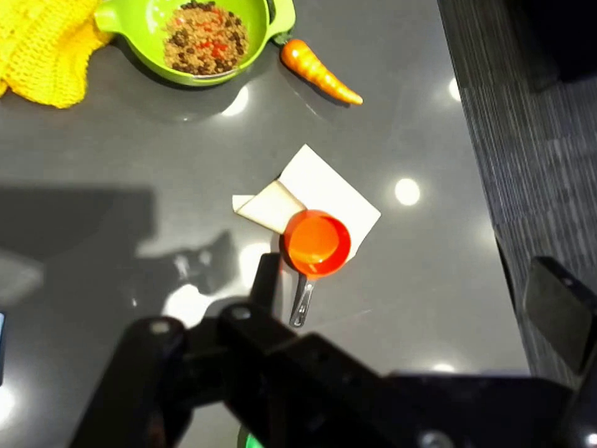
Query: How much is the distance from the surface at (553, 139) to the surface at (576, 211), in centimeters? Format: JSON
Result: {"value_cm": 36.9}
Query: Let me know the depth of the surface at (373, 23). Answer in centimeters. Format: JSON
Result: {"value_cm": 77.9}
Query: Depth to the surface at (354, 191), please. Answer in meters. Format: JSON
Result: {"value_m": 0.723}
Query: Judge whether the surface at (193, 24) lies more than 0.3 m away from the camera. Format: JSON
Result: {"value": true}
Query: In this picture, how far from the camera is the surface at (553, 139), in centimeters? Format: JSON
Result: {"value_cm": 215.5}
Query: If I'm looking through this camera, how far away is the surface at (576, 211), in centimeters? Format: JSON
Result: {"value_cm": 215.0}
